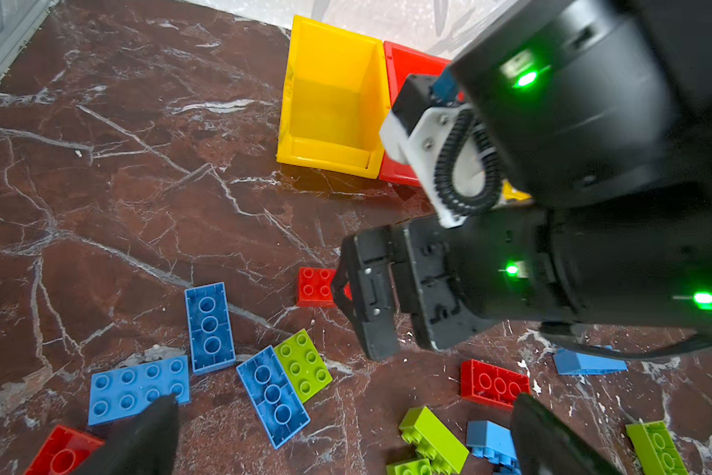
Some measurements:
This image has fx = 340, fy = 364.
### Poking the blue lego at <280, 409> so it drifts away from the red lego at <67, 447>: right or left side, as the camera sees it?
Left.

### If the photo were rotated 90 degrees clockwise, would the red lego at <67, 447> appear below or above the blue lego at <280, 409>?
Above.

